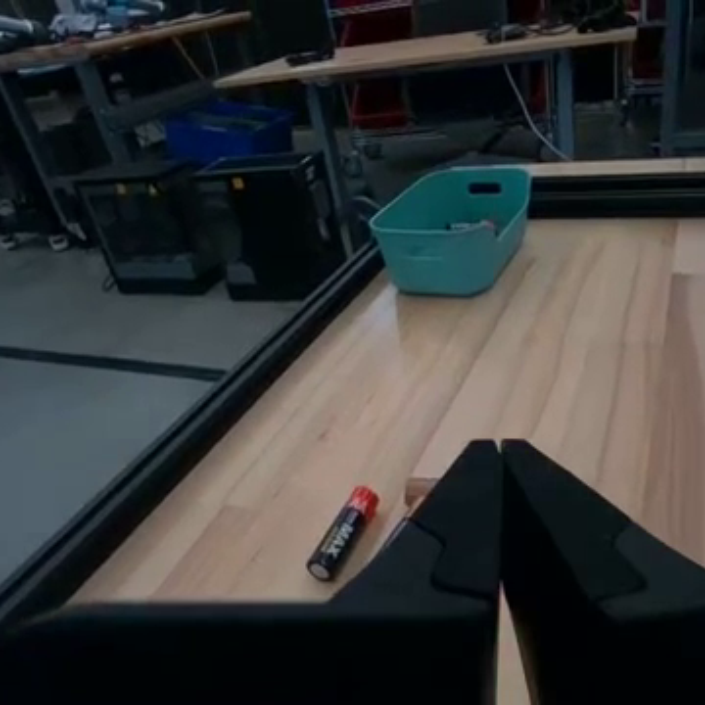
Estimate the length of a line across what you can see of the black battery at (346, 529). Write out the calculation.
Real size: about 4.9 cm
Endpoints: (316, 578), (371, 490)
Size in pixels = sqrt((371 - 316)^2 + (578 - 490)^2) = 104 px
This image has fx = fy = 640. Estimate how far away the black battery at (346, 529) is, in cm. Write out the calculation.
Distance from the camera = focal length * real size / size in pixels = 640 * 4.9 / 104 = 30.2 cm
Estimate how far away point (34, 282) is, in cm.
316.0
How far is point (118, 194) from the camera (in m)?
2.66
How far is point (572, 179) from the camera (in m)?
0.65
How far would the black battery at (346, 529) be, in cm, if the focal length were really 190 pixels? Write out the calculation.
Distance from the camera = focal length * real size / size in pixels = 190 * 4.9 / 104 = 9.0 cm
